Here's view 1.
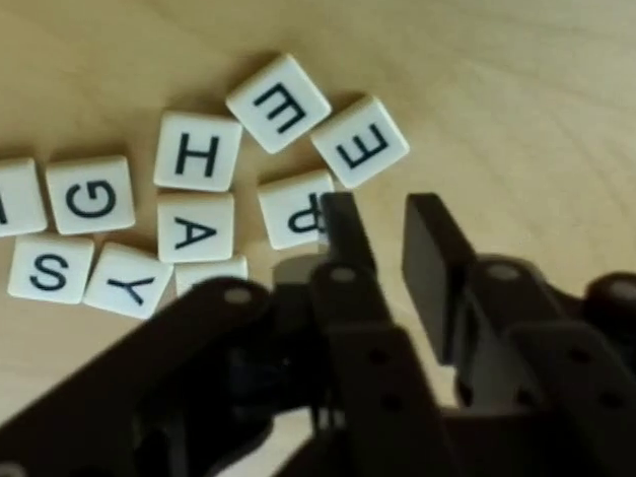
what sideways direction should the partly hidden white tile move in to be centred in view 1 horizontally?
right

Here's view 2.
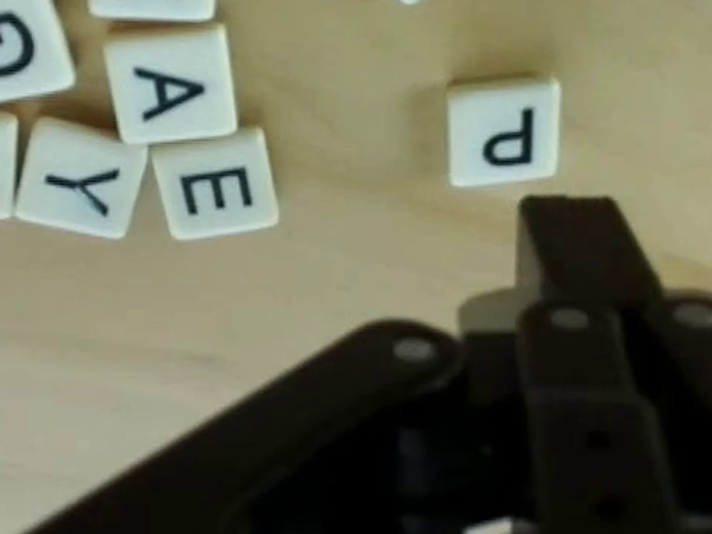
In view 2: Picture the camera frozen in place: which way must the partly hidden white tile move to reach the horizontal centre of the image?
right

